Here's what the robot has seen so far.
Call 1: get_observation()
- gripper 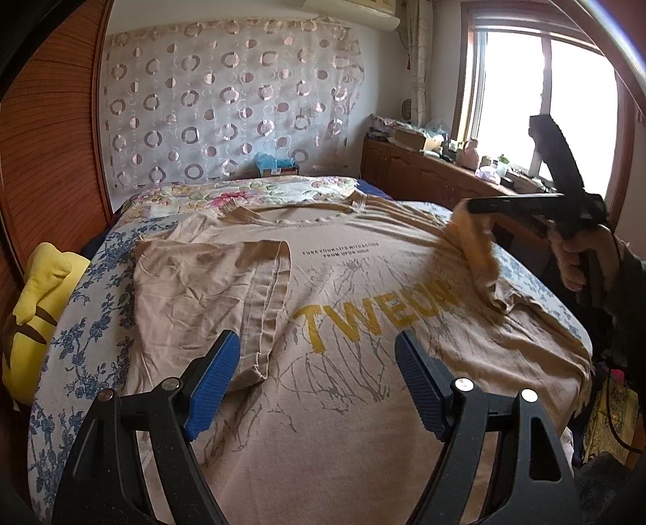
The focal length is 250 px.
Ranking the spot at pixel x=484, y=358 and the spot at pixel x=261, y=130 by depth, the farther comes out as the spot at pixel x=261, y=130.
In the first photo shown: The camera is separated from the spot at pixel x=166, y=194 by 110.5 cm.
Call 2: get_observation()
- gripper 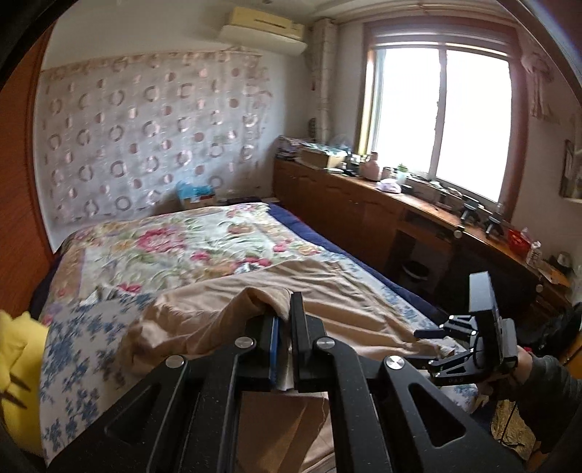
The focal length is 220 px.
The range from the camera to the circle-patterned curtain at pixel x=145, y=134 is 145.3 cm.
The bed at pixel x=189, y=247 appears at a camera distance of 100.0 cm.
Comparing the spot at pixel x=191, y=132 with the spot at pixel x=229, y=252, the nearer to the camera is the spot at pixel x=229, y=252.
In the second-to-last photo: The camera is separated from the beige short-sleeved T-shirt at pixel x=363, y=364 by 17.5 cm.
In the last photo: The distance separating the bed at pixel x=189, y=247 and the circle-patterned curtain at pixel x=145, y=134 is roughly 126.3 cm.
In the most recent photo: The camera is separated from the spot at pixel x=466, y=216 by 104.5 cm.
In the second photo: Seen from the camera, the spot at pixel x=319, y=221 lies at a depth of 194.5 cm.
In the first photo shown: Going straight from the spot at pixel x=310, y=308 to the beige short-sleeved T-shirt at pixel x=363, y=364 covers 6.9 cm.
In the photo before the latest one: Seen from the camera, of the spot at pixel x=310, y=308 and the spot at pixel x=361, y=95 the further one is the spot at pixel x=361, y=95.
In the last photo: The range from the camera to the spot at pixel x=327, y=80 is 176.3 cm.
